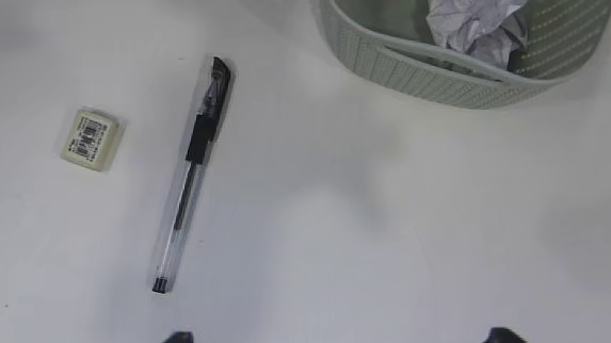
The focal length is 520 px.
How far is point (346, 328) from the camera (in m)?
0.333
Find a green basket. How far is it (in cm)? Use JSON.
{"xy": [448, 80], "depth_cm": 27.8}
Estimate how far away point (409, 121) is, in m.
0.347
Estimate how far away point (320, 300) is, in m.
0.333
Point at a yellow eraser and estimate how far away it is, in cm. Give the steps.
Position in the image: (89, 140)
Opposite edges: (83, 166), (103, 113)
Size in pixels = sqrt((103 - 83)**2 + (166 - 113)**2) = 57 px
Real size ~ 3.4 cm
Distance from the camera = focal length * real size / size in pixels = 520 * 3.4 / 57 = 31.0 cm
